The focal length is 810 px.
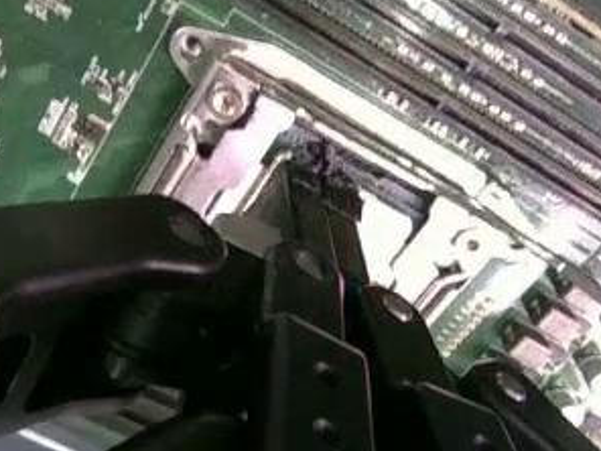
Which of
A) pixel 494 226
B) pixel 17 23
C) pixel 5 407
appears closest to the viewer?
pixel 5 407

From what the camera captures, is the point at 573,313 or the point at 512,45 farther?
the point at 573,313

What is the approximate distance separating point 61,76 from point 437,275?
10.3cm

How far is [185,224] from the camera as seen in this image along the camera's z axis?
11.4 cm

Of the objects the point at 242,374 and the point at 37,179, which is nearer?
the point at 242,374

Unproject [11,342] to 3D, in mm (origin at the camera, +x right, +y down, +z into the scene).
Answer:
(-33, 13, 90)

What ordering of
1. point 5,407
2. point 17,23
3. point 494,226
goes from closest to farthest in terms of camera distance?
point 5,407
point 17,23
point 494,226

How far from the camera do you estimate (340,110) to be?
187 millimetres

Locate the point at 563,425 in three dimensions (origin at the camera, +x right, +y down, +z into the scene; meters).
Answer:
(0.037, 0.029, 0.116)

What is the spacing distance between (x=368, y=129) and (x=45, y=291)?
115 mm

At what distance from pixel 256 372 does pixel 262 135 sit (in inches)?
3.78

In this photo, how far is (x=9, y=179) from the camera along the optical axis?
194 mm

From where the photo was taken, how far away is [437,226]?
0.197 m

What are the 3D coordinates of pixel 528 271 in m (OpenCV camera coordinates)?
(0.059, 0.012, 0.211)

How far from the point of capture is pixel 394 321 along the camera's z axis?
127 millimetres

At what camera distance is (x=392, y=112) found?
0.618 feet

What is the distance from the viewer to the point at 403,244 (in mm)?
199

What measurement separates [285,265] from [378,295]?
0.022 m

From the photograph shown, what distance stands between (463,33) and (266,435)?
123mm

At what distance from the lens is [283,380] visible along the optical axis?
0.088m

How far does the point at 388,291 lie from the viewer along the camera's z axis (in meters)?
0.136

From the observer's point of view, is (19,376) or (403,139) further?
(403,139)

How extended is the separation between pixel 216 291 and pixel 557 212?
0.119 meters
